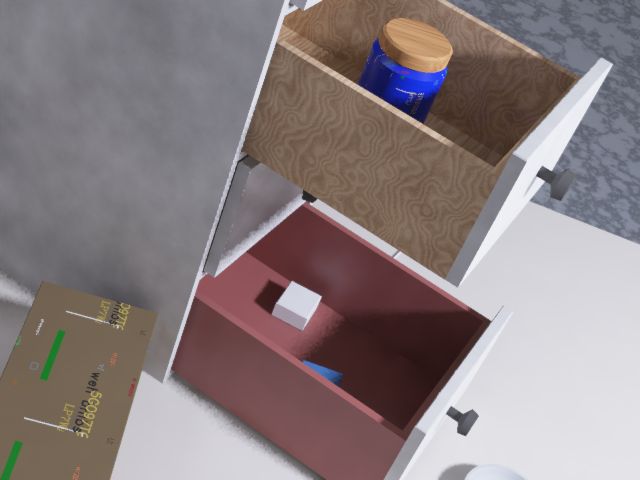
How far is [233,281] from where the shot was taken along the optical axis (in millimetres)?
1150

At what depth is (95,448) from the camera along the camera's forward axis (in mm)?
848

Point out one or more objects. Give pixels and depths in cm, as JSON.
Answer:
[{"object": "block", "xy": [296, 305], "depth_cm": 112.1}]

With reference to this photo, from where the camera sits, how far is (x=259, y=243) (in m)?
1.174

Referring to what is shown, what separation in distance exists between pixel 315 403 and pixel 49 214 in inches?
12.25

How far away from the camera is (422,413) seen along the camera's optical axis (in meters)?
0.947

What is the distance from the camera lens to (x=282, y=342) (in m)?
1.104

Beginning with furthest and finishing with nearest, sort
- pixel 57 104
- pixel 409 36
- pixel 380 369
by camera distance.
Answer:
pixel 380 369, pixel 57 104, pixel 409 36

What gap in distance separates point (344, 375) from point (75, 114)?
39.2 centimetres

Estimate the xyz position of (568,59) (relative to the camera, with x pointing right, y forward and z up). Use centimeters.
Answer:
(93.8, 394.0, 68.1)

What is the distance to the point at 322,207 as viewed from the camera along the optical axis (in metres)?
1.313

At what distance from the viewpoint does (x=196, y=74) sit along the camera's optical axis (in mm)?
827

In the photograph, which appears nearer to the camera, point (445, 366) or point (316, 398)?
point (316, 398)

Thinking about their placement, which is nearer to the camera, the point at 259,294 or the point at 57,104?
the point at 57,104

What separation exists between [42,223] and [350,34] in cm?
34.7

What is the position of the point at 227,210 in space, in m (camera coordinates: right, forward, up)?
(-0.079, 0.895, 0.025)

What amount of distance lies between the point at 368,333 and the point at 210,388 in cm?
21.4

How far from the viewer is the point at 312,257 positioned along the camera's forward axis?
3.753ft
